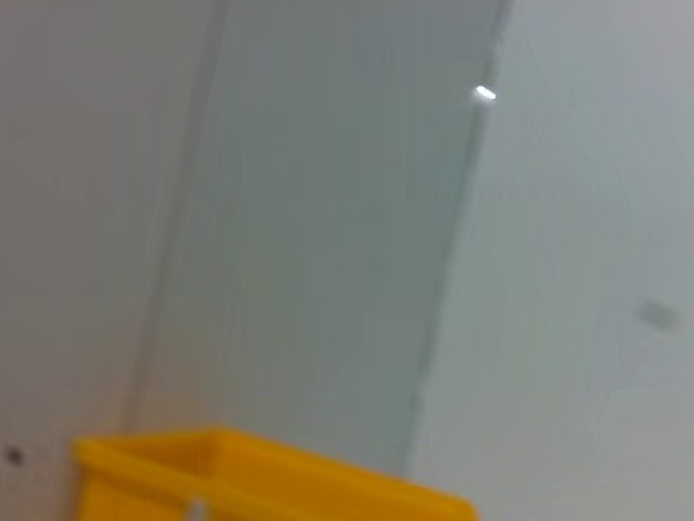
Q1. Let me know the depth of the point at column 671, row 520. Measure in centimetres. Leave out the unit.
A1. 76.9

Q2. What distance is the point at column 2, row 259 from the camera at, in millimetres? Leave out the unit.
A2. 428

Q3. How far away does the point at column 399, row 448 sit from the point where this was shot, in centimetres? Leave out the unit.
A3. 85.9

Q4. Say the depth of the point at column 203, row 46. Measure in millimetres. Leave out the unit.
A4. 522

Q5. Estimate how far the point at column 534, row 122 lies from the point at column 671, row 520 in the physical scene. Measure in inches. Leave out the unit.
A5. 14.7

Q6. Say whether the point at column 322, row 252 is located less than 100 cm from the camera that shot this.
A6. yes

